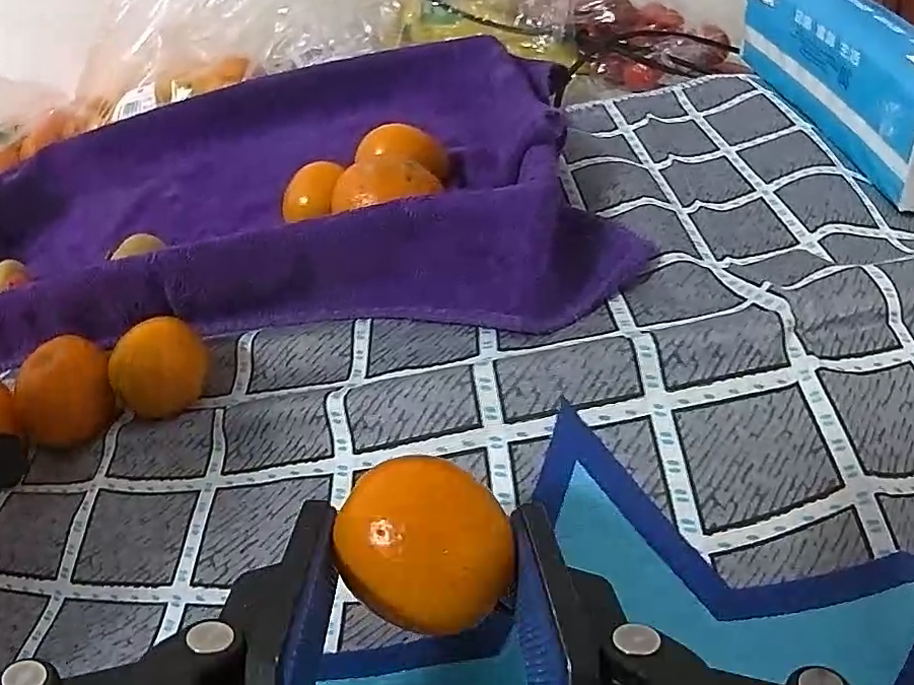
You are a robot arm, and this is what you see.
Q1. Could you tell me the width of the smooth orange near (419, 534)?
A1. The physical width of the smooth orange near (419, 534) comes out to 0.032 meters.

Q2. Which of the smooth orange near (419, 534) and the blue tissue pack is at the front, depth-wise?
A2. Checking the smooth orange near (419, 534) against the blue tissue pack, the one with less depth is the smooth orange.

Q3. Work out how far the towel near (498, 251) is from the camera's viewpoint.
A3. Measured from the camera, the towel near (498, 251) is 0.192 meters away.

